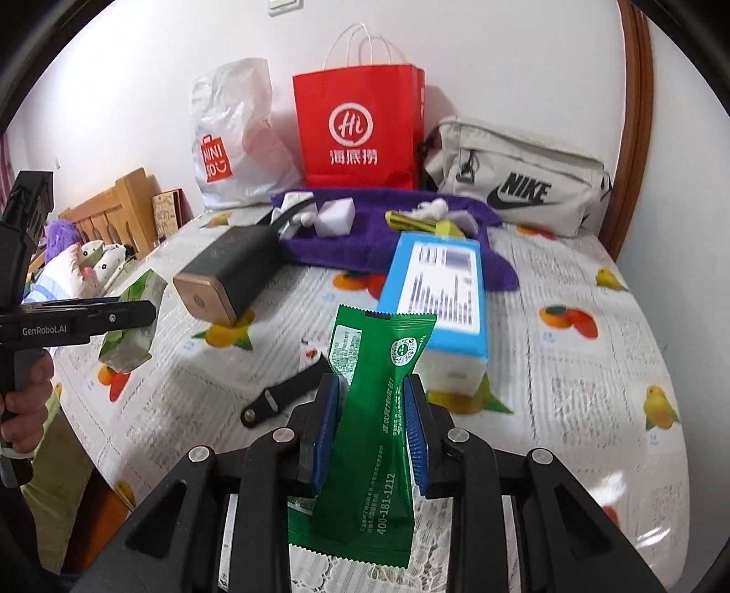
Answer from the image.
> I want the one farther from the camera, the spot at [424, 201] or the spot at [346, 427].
The spot at [424, 201].
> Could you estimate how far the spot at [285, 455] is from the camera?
About 0.067 metres.
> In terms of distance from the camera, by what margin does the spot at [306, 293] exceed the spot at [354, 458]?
About 0.233 metres.
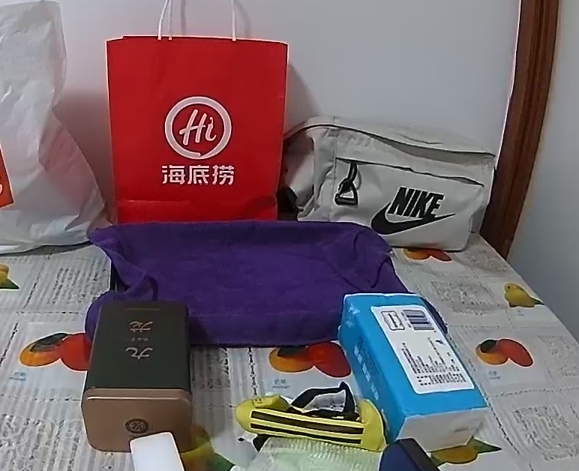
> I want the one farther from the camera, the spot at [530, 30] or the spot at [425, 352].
The spot at [530, 30].
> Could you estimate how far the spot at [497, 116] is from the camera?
About 0.830 metres.
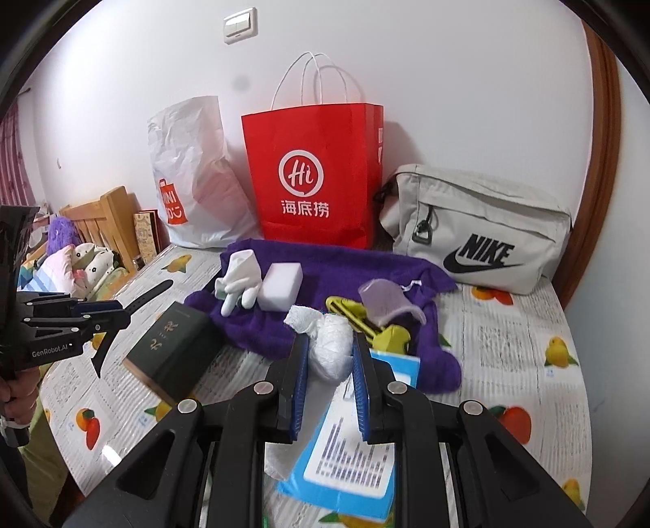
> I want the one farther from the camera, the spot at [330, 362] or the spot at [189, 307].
The spot at [189, 307].
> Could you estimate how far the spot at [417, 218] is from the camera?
About 0.388 metres.
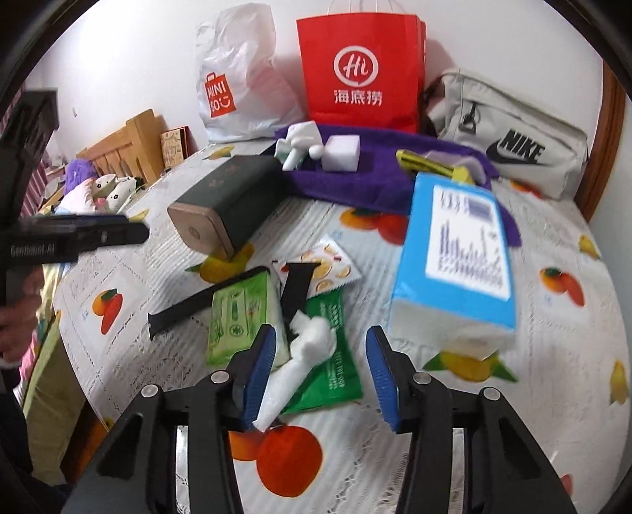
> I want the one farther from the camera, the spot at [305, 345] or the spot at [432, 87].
The spot at [432, 87].
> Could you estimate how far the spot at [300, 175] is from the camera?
About 0.277 metres.
